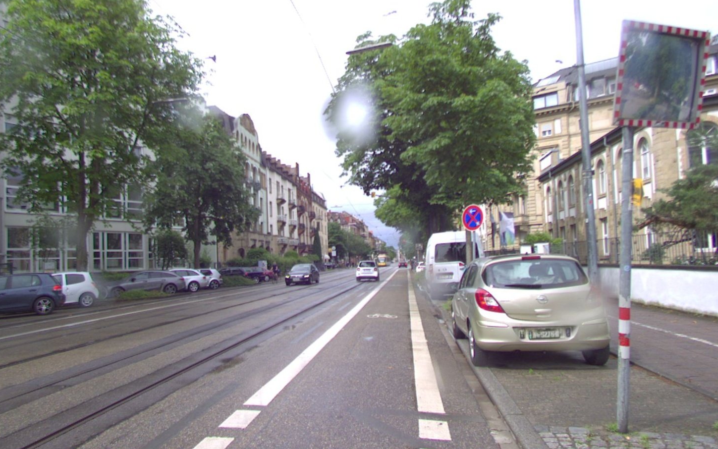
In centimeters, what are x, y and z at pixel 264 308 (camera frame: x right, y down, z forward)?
(-305, 263, 1565)

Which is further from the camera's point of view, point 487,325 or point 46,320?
point 46,320

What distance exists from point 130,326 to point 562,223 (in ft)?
115

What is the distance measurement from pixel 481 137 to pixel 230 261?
140ft

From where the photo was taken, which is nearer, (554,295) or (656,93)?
(656,93)

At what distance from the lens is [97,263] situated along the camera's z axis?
3513 cm

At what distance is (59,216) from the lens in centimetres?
3028

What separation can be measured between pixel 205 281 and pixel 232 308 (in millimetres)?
14771

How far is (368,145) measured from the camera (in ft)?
116

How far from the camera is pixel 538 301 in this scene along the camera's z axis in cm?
635

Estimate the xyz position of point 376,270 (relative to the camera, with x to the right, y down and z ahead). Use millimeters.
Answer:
(1210, 3275, 36227)

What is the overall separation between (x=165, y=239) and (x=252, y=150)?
90.9 feet

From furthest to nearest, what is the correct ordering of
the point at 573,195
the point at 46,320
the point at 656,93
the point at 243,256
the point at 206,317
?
the point at 243,256 > the point at 573,195 > the point at 46,320 > the point at 206,317 > the point at 656,93

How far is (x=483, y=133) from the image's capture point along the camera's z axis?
13.3 m

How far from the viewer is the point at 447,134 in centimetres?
1359

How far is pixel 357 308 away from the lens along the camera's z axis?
15.0 metres

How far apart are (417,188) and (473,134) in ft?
62.6

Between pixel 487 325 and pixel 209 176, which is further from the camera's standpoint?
pixel 209 176

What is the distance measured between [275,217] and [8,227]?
49465 millimetres

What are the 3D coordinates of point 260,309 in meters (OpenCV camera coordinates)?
(-3.13, 2.64, 15.43)

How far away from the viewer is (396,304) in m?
16.2

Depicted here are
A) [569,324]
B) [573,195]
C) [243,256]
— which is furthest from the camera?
[243,256]

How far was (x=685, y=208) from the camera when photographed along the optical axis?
17.9 metres
